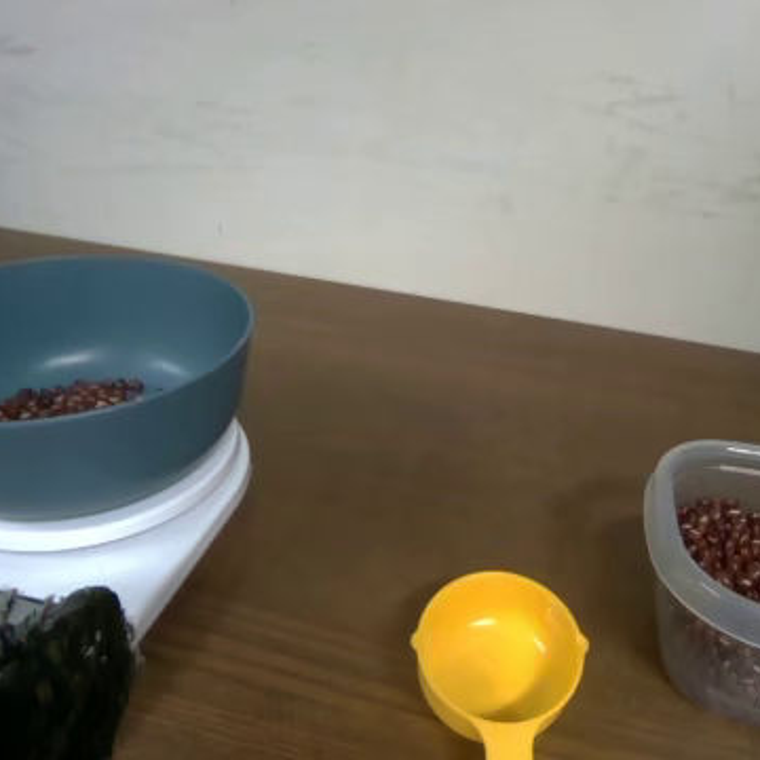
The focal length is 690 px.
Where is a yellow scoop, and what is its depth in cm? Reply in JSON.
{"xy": [501, 644], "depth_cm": 29.8}
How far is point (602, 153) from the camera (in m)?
0.553
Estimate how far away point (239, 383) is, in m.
0.317
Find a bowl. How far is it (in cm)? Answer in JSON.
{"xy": [41, 324], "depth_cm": 36.7}
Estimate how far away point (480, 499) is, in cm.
39.1
